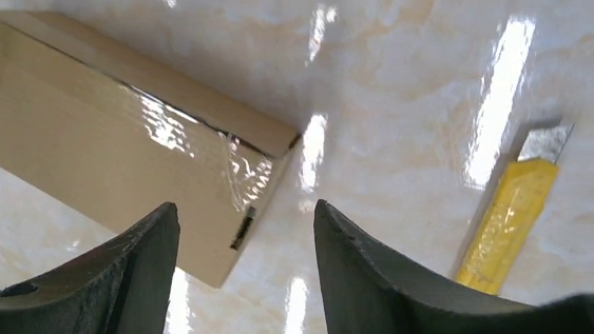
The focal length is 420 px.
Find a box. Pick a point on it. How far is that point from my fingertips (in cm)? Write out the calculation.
Where the fingertips would meet: pixel (245, 212), depth ~ 14.9 cm
Box: pixel (110, 131), depth ~ 22.3 cm
Forward = object depth - fingertip depth = 22.3 - 14.9 = 7.4 cm
Right of the fingertips ~ -7.5 cm
Down from the fingertips ~ -3.4 cm
Distance = sqrt(forward**2 + right**2 + down**2) = sqrt(7.4**2 + (-7.5)**2 + (-3.4)**2) = 11.1 cm
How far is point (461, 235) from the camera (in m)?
0.242
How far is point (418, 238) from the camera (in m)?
0.250
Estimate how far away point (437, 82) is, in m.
0.217
